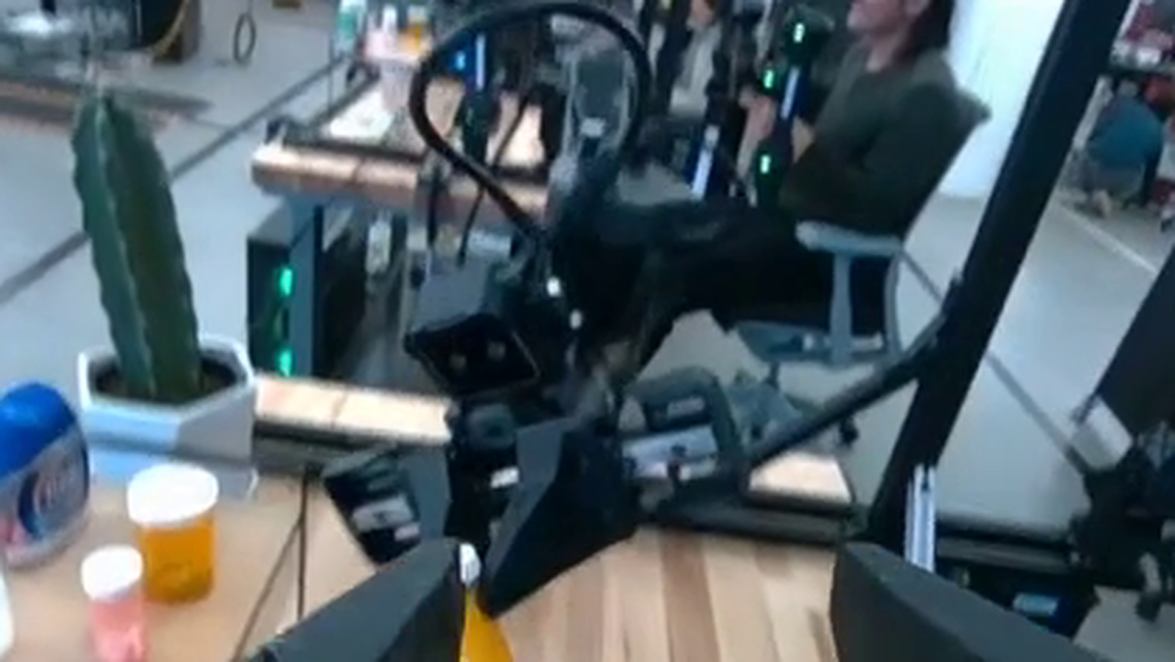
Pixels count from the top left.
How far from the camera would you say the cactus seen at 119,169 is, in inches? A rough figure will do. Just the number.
25
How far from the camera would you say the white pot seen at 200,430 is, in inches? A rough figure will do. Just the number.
27
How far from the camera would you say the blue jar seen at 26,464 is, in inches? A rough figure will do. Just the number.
19
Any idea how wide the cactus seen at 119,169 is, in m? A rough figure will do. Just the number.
0.06
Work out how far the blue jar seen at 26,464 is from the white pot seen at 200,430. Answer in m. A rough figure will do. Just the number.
0.21
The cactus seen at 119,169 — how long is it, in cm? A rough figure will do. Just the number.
23
